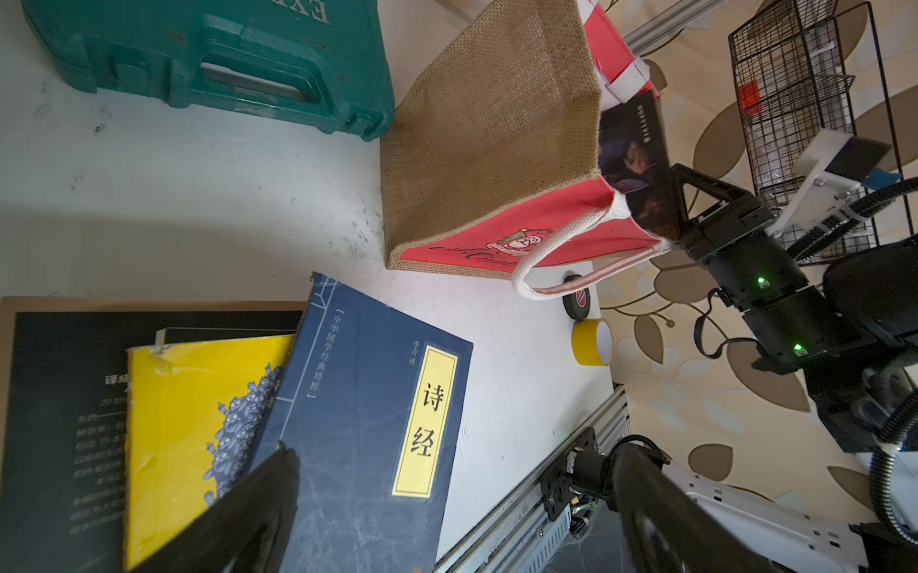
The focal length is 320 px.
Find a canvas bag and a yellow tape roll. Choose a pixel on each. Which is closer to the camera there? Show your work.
Canvas bag: pixel (502, 201), depth ~ 26.7 cm
Yellow tape roll: pixel (591, 337), depth ~ 62.2 cm
Depths: 26.7 < 62.2
Answer: canvas bag
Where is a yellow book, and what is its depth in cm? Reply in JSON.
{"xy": [202, 387], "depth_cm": 14.9}
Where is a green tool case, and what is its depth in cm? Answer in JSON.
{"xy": [288, 60], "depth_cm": 27.6}
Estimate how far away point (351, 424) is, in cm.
19.1
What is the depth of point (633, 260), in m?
0.343
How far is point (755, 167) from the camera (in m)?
0.539
